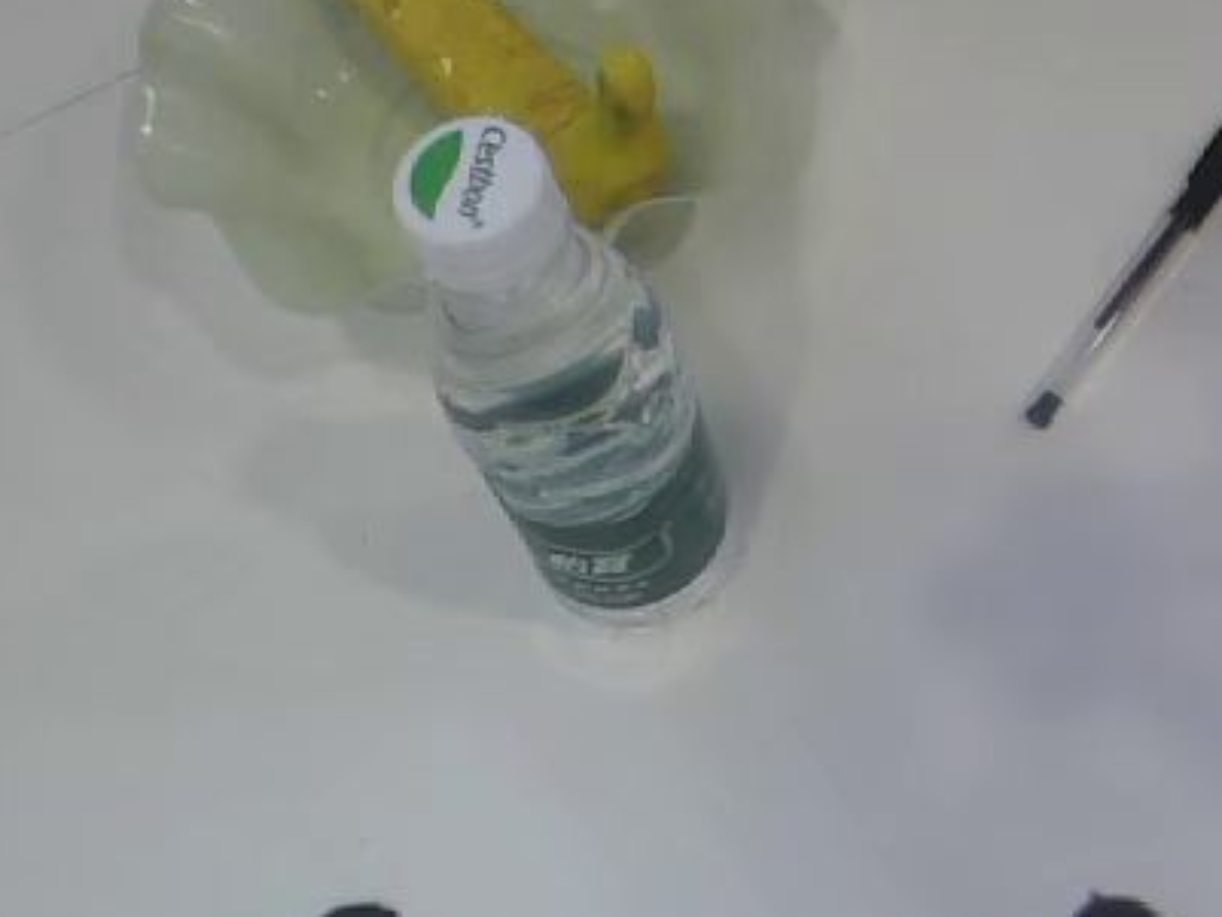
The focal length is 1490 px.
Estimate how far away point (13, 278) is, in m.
0.541
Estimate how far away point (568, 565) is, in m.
0.396
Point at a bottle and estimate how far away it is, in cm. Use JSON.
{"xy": [568, 400], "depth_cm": 33.6}
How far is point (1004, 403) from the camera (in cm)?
46.0
